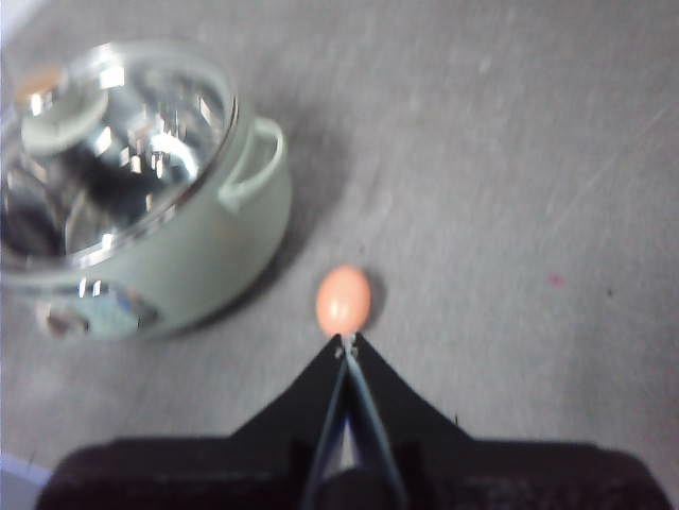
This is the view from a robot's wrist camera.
For this image, determine the depth of pixel (615, 405). Answer: Looks like 31.7 centimetres.
For this image, determine the depth of the pot near (139, 191). Answer: Looks like 49.3 centimetres.
For this image, determine the depth of the egg near (342, 299). Answer: Looks like 36.6 centimetres.
For this image, determine the depth of pixel (382, 154). Answer: Looks like 47.9 centimetres.
For this image, determine the depth of pixel (483, 160). Answer: Looks like 44.4 centimetres.
For this image, determine the depth of pixel (183, 163). Answer: Looks like 48.6 centimetres.
How far apart are pixel (595, 57) and the egg near (342, 299) in real space, point to point? Answer: About 35.4 centimetres apart.
For this photo, is pixel (595, 57) or pixel (516, 395) closer to the camera? Answer: The closer one is pixel (516, 395).
